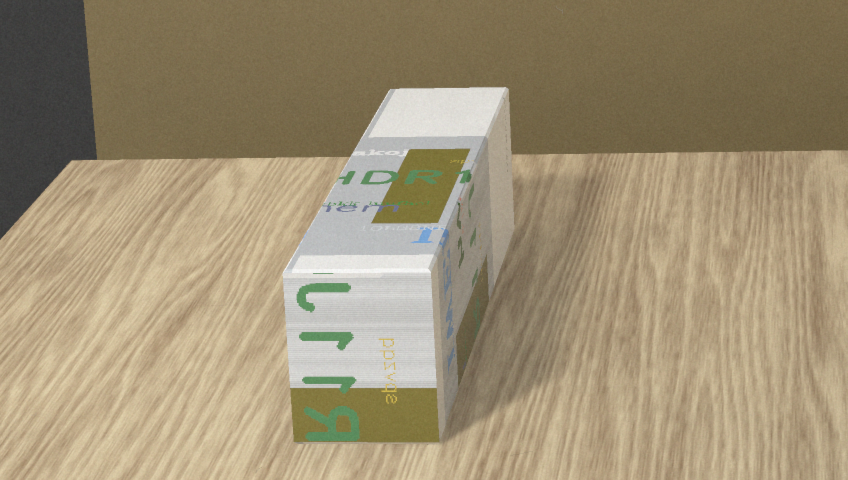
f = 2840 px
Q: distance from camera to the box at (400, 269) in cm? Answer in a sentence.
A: I'd estimate 70.9 cm.
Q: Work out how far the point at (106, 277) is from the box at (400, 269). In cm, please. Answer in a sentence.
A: My estimate is 18.5 cm.
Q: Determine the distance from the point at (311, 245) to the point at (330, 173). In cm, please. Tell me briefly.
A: Roughly 24.0 cm.
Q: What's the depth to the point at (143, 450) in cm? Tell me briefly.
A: Roughly 72.8 cm.
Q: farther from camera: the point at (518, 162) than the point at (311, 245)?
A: Yes
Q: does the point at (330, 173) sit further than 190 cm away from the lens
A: No
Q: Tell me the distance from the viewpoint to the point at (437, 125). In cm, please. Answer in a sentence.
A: I'd estimate 84.1 cm.
